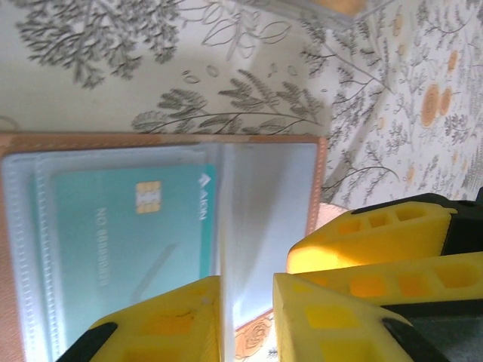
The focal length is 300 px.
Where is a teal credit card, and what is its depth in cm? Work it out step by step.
Position in the image: (134, 226)
Edge pixels: (59, 259), (212, 249)
Span in pixels = sqrt((212 - 59)^2 + (259 - 249)^2) = 153 px
Actual span ≈ 6.0 cm
Distance = focal length * actual span / span in pixels = 300 * 6.0 / 153 = 11.8 cm
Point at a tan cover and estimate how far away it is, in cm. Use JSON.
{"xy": [12, 142], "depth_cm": 8.2}
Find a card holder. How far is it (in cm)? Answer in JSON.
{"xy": [269, 177], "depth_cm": 15.1}
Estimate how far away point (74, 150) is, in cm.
9.2
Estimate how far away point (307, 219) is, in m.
0.18
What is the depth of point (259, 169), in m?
0.15
